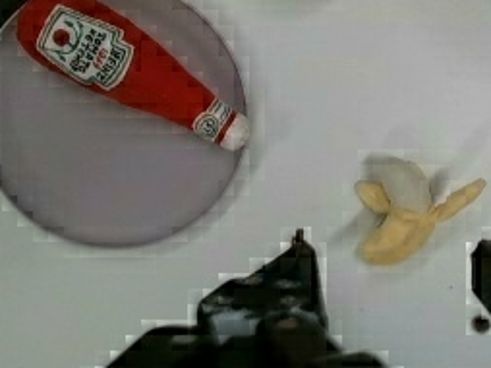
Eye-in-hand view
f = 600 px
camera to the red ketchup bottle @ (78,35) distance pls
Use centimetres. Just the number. 52.5
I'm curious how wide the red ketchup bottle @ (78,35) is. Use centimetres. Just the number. 6.1
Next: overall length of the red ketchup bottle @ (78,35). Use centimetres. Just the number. 22.6
